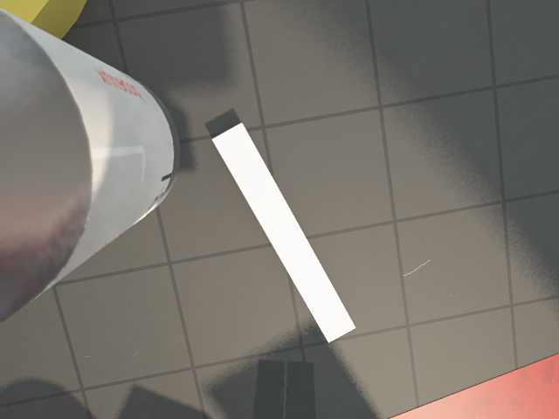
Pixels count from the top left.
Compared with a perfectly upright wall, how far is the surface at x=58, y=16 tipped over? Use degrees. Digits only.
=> 0
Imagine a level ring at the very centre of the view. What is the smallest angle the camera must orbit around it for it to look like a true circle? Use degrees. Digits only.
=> 10
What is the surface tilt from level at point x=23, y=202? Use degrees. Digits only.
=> 60
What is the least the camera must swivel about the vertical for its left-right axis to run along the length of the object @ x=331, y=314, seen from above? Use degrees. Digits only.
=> 61
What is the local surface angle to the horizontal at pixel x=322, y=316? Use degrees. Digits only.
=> 0
